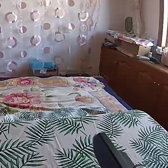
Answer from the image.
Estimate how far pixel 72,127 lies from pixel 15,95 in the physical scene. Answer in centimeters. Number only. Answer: 83.6
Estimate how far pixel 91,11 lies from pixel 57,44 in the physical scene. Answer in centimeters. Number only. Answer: 66.3
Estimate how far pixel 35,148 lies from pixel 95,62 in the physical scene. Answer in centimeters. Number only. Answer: 216.3
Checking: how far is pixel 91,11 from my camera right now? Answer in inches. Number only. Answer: 84.5
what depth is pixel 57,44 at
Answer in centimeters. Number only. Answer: 212.9
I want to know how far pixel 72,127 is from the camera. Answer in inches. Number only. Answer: 17.4
